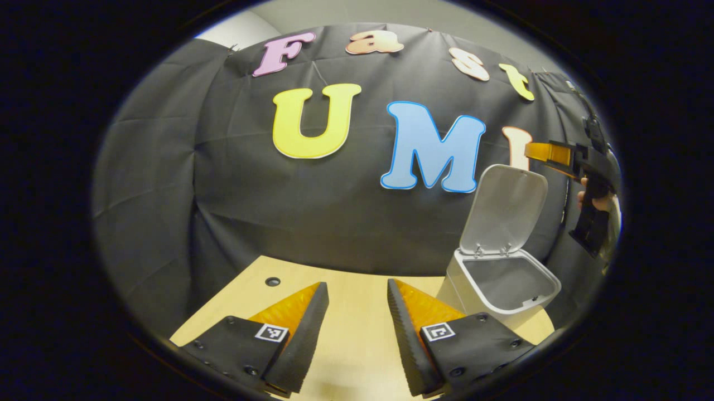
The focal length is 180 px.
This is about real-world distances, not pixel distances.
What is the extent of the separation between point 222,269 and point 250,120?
0.953 meters

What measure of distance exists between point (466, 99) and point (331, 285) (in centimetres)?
99.0

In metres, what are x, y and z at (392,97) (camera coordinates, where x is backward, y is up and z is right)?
(-0.534, 0.437, 0.125)

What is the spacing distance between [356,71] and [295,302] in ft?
2.584

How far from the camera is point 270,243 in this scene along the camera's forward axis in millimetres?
714

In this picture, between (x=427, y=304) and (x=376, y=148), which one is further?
(x=376, y=148)

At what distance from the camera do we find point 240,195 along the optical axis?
2.197 ft

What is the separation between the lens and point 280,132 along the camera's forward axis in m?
0.592

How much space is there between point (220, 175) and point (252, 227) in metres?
0.328

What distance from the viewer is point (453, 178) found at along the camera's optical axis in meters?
0.567

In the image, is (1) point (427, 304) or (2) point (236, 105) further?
(2) point (236, 105)

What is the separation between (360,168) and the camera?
1.997 ft

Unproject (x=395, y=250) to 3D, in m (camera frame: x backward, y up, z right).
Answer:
(-0.664, -0.211, 0.148)

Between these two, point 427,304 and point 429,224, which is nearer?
point 427,304

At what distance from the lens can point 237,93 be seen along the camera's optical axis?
1.855 ft

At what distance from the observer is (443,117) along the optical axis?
52.2 centimetres

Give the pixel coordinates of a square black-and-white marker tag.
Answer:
(271, 332)

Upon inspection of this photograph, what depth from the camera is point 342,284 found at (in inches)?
24.82
